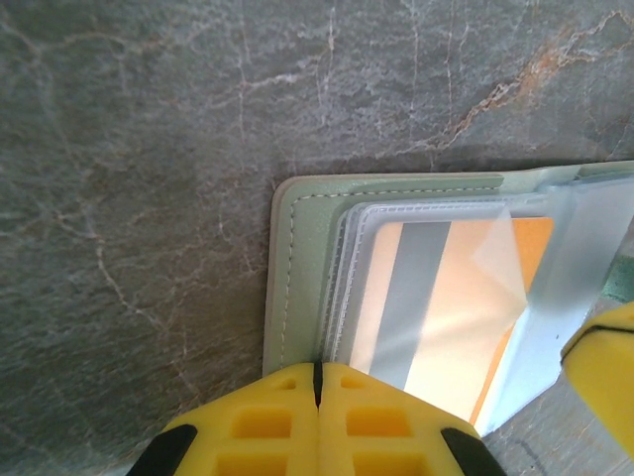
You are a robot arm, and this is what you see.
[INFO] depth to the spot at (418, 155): 0.087 metres
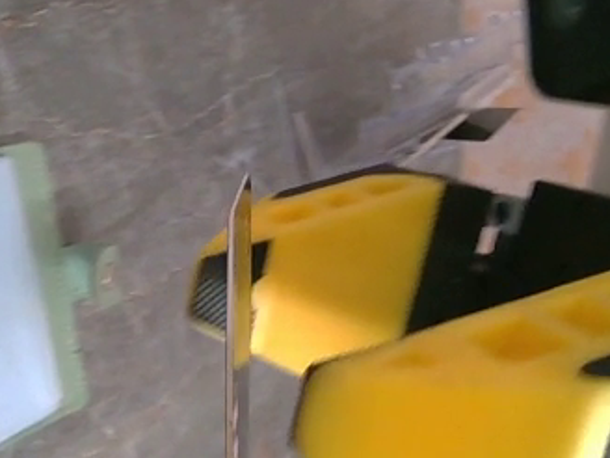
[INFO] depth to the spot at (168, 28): 0.330 metres
